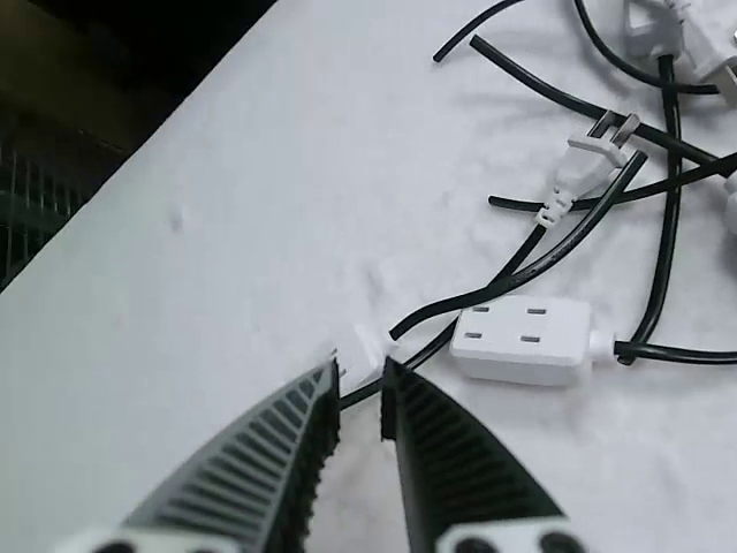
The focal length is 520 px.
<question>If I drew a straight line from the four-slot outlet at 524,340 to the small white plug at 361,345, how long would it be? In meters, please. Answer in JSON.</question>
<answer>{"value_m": 0.071}</answer>
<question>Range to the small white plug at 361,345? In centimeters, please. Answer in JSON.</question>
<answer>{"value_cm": 22.4}</answer>
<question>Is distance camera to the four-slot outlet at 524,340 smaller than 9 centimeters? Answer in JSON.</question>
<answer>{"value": false}</answer>
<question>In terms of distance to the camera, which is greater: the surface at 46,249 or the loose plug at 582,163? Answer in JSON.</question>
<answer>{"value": "surface at 46,249"}</answer>
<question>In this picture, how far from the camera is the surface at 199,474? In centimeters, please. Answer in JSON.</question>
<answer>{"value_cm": 9.0}</answer>
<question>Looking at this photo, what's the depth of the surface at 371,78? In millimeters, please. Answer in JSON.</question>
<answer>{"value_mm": 302}</answer>
